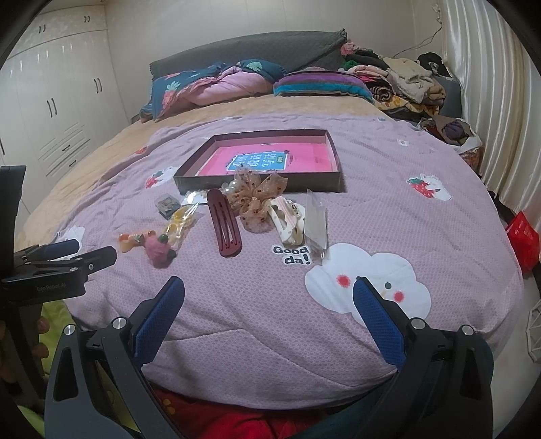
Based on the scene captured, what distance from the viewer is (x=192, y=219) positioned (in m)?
0.31

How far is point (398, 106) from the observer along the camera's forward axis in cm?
124.3

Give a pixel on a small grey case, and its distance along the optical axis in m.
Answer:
(166,204), 0.331 m

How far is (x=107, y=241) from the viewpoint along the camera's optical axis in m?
0.30

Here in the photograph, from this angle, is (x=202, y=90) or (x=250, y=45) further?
(x=250, y=45)

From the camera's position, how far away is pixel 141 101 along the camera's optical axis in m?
2.07

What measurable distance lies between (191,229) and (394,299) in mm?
286

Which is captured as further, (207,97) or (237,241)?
(207,97)

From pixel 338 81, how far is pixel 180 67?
1.76 metres

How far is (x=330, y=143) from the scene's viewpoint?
16.80 inches

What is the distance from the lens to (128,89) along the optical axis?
1.91 meters

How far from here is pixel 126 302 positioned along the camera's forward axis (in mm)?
213

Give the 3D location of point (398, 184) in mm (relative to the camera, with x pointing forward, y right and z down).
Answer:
(327, 240, -69)

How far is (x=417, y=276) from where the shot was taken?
0.635 feet

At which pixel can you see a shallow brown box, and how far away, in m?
(313, 181), 0.326 m

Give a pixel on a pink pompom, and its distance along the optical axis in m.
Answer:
[159, 252], 0.242 m

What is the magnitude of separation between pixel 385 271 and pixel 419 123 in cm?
168.0

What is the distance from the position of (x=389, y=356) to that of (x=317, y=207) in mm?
249

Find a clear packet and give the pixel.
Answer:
(316, 225)

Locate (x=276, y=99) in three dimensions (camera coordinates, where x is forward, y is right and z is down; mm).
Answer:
(1045, 47, -702)

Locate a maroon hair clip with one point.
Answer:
(224,227)

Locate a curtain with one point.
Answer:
(490, 101)

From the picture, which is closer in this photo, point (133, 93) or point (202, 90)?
point (202, 90)
